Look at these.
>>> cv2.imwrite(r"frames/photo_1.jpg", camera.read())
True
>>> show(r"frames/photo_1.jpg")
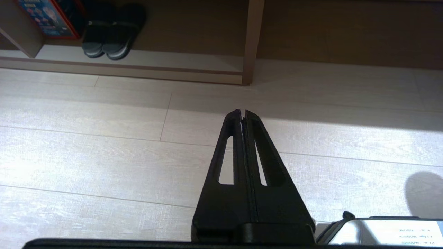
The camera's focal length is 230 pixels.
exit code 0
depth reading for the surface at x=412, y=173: 68.6 cm
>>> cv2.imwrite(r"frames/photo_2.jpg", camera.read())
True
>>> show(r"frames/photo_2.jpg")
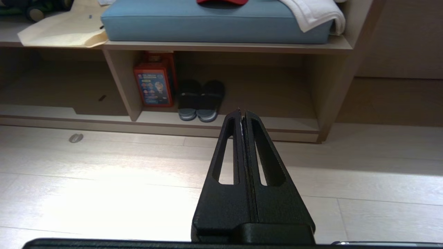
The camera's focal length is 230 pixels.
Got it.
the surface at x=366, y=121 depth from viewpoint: 104.8 cm
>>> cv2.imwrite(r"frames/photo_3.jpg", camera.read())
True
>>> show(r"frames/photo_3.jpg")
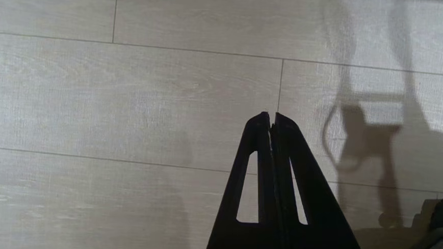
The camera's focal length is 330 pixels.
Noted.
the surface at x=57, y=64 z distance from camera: 58.5 cm
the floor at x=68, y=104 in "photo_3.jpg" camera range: 58.4 cm
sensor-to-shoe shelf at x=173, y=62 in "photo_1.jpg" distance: 80.9 cm
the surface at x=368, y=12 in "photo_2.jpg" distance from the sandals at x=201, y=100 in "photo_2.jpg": 67.1 cm
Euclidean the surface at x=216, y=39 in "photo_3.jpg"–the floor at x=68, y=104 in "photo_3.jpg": 27.7 cm
